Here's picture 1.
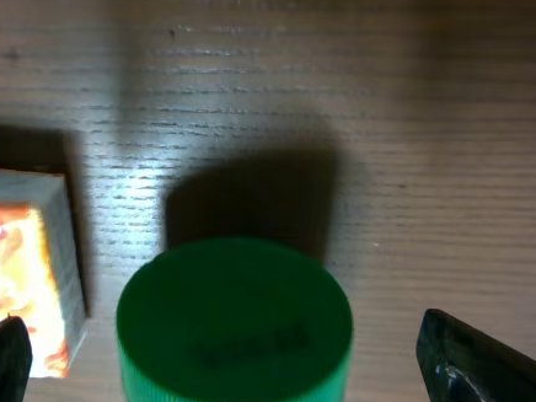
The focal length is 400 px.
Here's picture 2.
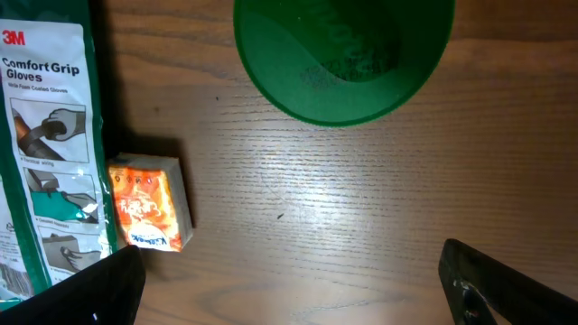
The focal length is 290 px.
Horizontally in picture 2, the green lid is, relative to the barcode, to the right.
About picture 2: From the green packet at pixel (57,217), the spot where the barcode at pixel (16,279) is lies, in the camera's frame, 67 millimetres to the left, 62 millimetres down and 41 millimetres forward.
